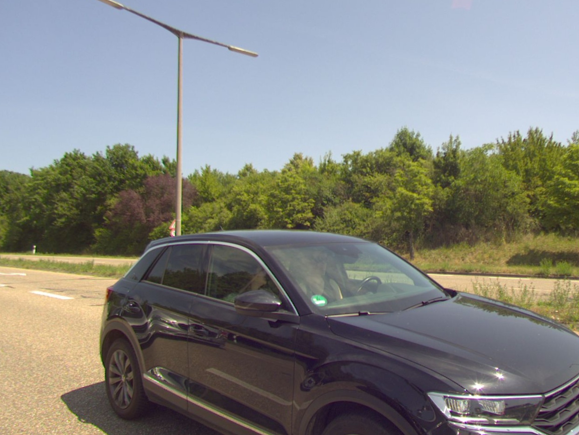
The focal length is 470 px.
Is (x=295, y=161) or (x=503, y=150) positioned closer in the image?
(x=503, y=150)

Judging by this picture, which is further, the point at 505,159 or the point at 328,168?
the point at 328,168

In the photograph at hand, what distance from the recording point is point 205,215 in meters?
45.1

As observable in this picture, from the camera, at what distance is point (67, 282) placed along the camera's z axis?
710 inches

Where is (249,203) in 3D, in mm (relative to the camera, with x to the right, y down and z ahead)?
(-3132, -1087, 38808)

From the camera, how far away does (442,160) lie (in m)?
30.5

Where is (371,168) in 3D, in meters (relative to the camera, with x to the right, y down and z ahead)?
(6.40, -3.66, 35.48)

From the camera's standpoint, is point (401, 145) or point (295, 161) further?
point (295, 161)

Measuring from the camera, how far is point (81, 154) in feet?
220

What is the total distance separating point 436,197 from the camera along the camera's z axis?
28.7 metres

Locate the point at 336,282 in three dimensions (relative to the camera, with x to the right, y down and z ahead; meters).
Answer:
(0.43, 0.56, 4.11)

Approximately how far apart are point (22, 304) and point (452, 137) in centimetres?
2650

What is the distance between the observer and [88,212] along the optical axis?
61.0 m

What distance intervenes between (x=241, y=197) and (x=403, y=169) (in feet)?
45.9

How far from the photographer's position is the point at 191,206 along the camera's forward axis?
49.9 m

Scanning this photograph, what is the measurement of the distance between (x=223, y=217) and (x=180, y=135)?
82.8 ft

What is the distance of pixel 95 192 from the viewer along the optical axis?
5760 cm

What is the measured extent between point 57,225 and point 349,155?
42.4m

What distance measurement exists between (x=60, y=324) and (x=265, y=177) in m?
36.7

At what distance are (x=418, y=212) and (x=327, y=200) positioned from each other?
33.4ft

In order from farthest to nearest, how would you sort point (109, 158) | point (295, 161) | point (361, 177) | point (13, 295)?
1. point (109, 158)
2. point (295, 161)
3. point (361, 177)
4. point (13, 295)

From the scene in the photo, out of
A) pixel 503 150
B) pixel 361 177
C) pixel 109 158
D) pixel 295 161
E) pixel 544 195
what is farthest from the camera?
pixel 109 158

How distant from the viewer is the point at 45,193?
64556 mm
